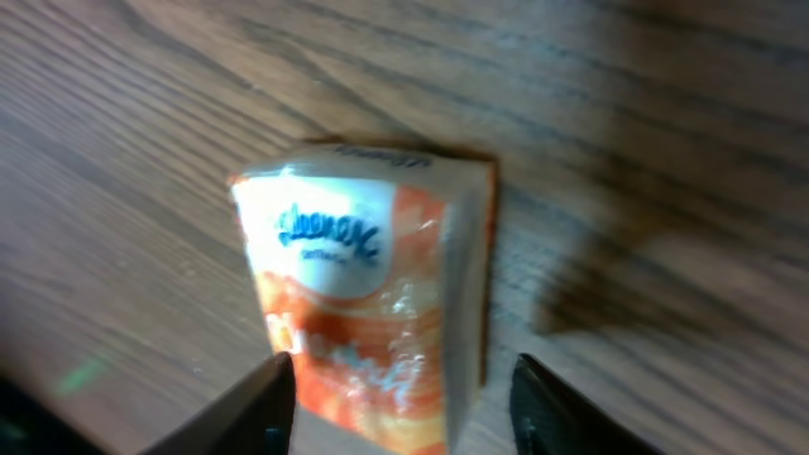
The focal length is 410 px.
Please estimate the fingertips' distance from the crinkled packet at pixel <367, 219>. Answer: Distance is 0.041 m.
